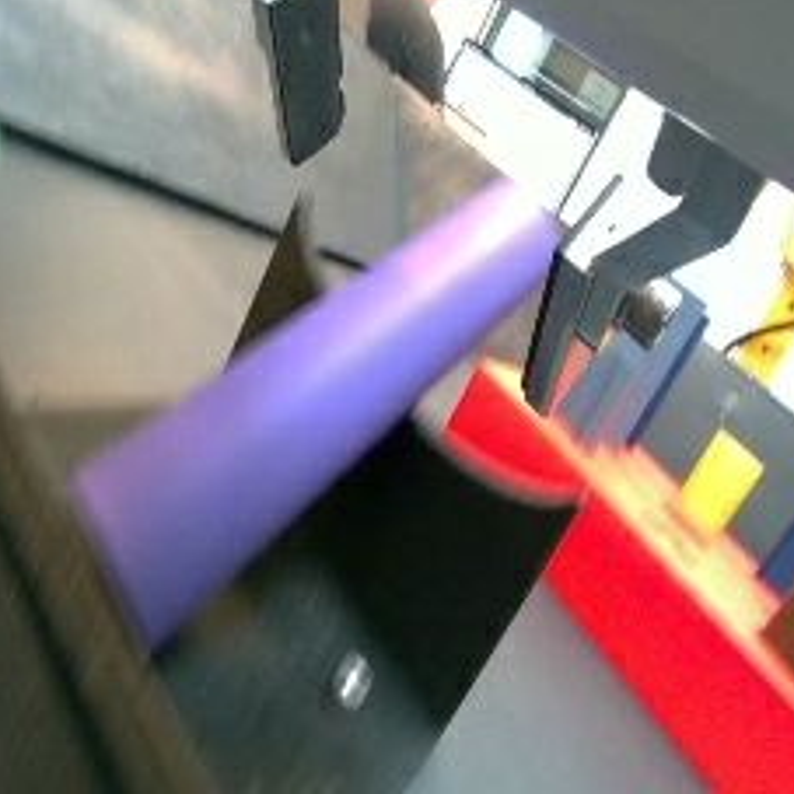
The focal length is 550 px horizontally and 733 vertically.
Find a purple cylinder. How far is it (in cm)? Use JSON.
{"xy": [180, 505], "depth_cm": 10.5}
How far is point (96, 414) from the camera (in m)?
0.163
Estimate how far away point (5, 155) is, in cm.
25.9
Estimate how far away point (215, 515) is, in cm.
10.9
